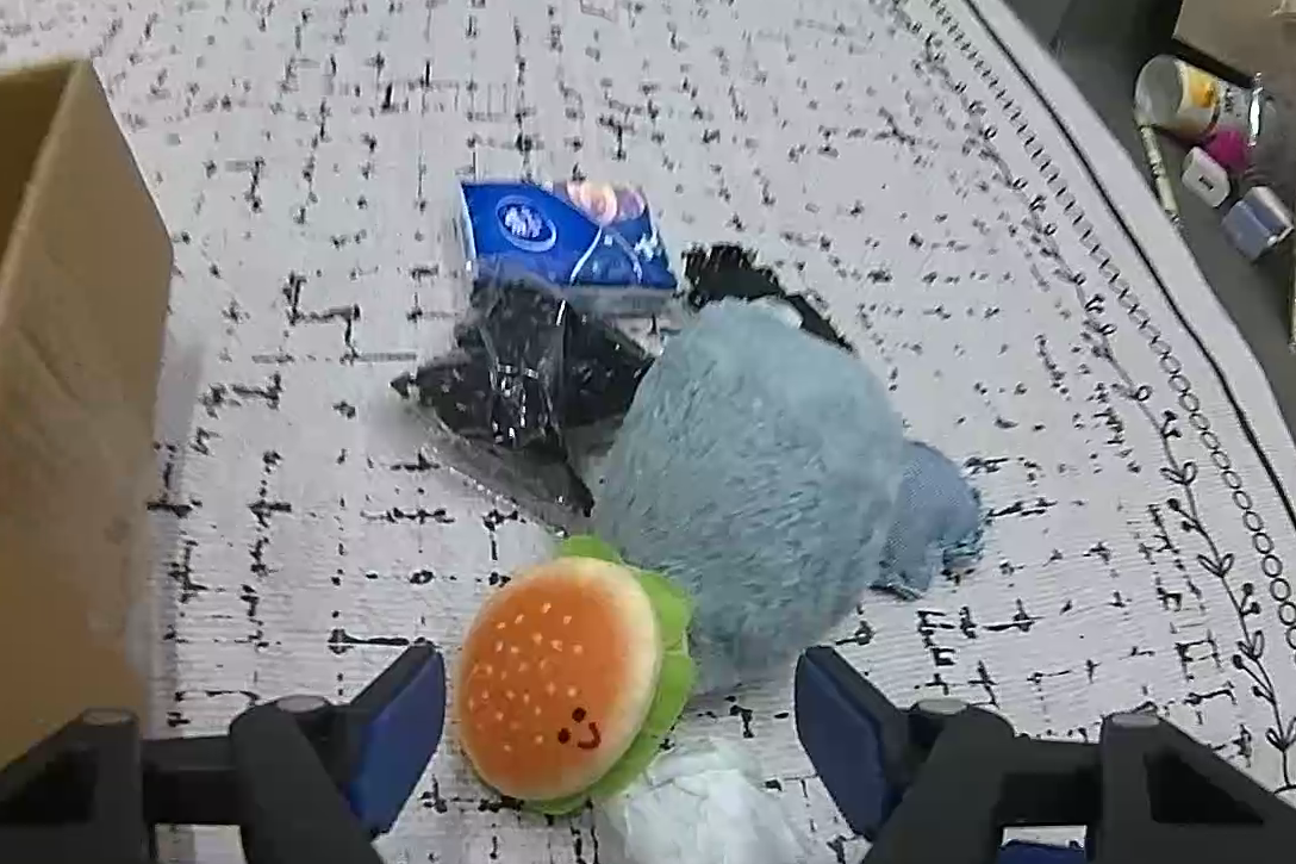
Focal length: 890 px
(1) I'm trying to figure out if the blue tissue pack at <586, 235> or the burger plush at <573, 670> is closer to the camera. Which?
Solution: burger plush
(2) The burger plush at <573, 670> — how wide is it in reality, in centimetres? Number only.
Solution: 5.0
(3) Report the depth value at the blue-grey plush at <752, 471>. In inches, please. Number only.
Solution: 7.8
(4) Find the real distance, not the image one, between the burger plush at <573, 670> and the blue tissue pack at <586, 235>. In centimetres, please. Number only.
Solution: 16.6
